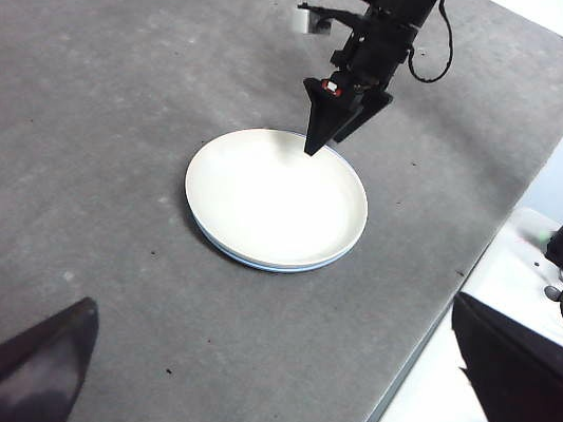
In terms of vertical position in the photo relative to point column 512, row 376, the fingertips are further up.
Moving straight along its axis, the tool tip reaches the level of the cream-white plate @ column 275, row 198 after 40.3 centimeters.
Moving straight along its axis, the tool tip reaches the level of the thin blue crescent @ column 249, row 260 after 32.6 centimeters.
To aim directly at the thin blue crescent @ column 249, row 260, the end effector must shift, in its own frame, down.
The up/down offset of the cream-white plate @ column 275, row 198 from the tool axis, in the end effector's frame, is 12.5 centimeters down.
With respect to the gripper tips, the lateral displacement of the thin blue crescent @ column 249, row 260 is 2.9 centimeters left.
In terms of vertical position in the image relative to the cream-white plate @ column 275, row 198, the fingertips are further down.
